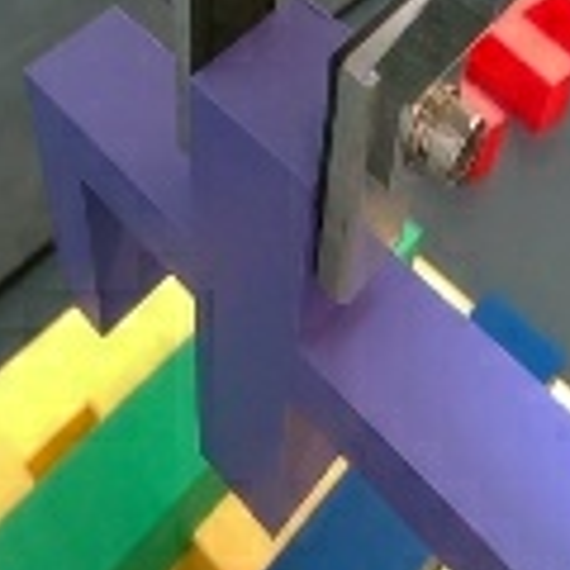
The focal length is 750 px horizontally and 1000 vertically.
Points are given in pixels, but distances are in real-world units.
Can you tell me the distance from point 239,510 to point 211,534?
0.01m

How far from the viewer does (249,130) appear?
0.14m

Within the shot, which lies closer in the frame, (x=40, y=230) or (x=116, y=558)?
(x=116, y=558)

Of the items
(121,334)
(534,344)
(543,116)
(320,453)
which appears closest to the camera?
(320,453)

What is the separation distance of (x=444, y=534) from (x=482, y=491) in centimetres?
1.1

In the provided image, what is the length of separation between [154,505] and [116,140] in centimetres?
10.5

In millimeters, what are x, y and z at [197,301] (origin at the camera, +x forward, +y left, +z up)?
(184, 22, -3)

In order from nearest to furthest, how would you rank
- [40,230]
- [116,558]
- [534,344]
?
[116,558], [534,344], [40,230]

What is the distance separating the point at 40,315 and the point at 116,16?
21.0 centimetres

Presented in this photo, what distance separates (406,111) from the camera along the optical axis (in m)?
0.12

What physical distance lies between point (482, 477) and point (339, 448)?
1.26 inches

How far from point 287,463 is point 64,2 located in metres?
0.30

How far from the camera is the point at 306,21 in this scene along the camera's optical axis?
0.518 ft

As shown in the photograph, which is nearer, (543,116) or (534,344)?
(534,344)

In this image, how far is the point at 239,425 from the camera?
0.20m

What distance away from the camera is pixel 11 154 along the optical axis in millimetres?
395

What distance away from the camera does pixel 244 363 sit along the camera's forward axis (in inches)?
7.13

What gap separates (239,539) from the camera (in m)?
0.28

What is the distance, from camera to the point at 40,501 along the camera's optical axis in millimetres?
247

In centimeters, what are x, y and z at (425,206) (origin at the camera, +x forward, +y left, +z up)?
(45.7, -8.4, 3.5)

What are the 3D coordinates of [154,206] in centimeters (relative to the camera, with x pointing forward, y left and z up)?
(18.0, 3.2, 1.4)

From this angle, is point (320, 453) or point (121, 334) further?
point (121, 334)

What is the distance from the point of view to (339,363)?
6.28 inches
